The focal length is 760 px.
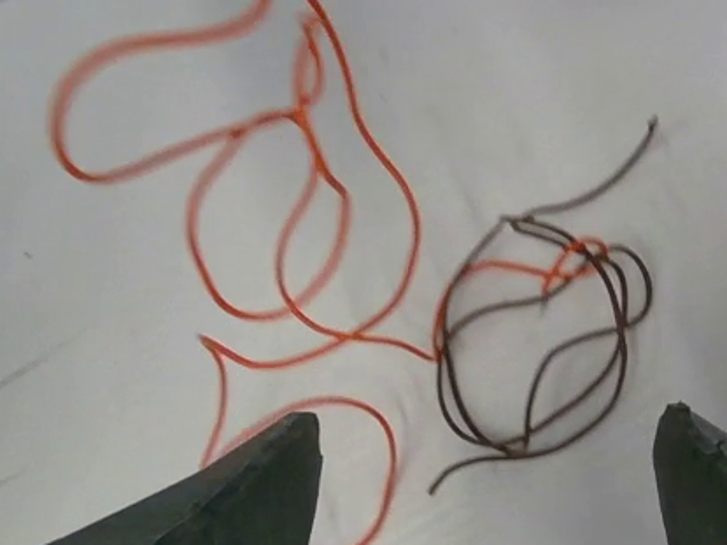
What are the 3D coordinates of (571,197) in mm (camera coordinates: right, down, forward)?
(68, -24, 240)

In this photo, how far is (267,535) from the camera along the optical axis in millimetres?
115

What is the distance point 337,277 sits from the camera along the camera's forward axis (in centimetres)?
27.5

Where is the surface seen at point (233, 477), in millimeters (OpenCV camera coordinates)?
(-18, 29, 109)

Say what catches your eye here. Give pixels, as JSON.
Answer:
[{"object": "dark coiled wire", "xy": [538, 349]}]

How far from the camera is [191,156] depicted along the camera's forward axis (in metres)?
0.331

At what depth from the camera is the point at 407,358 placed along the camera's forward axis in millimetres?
250

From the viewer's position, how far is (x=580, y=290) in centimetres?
22.8

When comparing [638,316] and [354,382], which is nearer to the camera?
[638,316]

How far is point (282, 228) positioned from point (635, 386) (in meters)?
0.145

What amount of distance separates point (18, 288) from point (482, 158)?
0.215 m

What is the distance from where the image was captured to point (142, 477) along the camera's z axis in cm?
28.7

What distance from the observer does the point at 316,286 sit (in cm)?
27.8

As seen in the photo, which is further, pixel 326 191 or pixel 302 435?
pixel 326 191

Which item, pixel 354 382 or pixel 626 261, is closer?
pixel 626 261

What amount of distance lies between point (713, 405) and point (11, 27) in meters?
0.388

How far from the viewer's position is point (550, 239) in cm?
23.9

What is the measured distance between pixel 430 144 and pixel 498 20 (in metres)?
0.053
